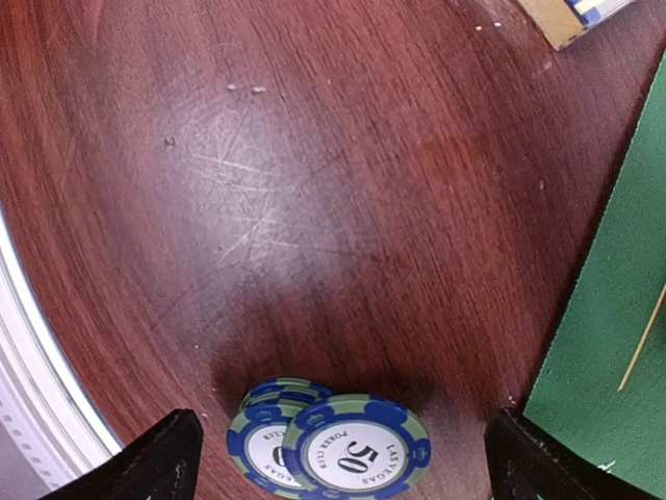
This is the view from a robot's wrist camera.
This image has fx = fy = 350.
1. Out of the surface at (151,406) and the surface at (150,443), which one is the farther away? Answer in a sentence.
Of the pair the surface at (151,406) and the surface at (150,443), the one farther out is the surface at (151,406).
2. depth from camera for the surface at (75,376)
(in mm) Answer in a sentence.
Relative to the camera, the surface at (75,376) sits at a depth of 118 millimetres.
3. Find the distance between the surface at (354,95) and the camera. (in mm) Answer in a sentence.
The surface at (354,95) has a depth from the camera of 82 millimetres.
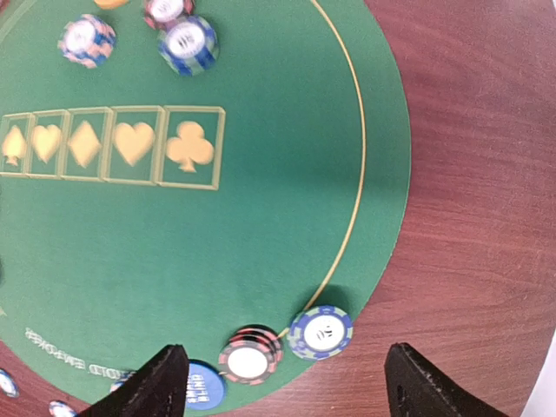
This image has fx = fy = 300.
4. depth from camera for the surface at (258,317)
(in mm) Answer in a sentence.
Relative to the camera, the surface at (258,317) sits at a depth of 200 millimetres.
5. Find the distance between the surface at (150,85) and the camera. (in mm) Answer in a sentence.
The surface at (150,85) has a depth from the camera of 192 millimetres.
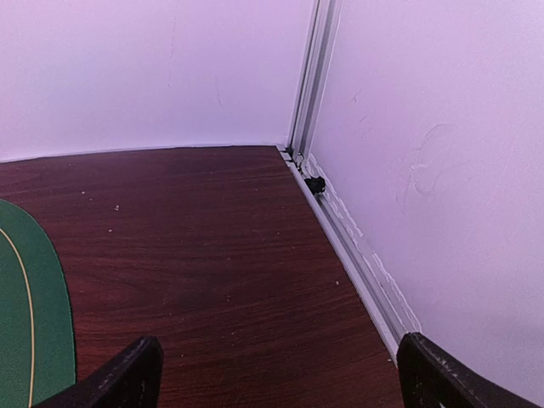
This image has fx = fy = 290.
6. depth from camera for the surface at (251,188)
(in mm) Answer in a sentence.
Relative to the camera, the surface at (251,188) sits at a depth of 349 millimetres.
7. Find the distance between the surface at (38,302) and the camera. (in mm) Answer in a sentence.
The surface at (38,302) has a depth from the camera of 174 millimetres.
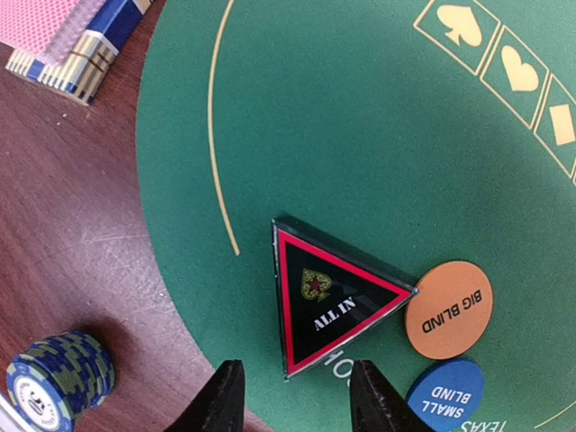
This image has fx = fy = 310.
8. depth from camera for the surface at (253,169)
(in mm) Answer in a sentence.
Relative to the camera, the surface at (253,169) sits at a depth of 126 millimetres.
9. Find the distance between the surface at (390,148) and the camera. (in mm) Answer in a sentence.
The surface at (390,148) has a depth from the camera of 128 millimetres.
